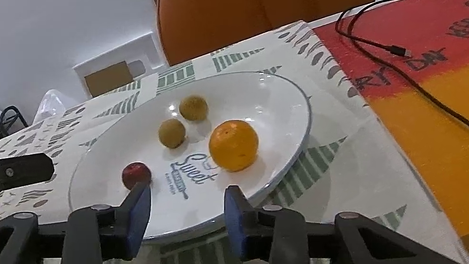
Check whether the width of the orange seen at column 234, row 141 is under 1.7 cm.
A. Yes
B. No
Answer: B
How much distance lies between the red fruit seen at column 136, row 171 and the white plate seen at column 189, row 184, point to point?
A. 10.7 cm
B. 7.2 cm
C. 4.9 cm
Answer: C
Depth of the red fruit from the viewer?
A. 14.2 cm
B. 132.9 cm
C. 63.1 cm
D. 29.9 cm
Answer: D
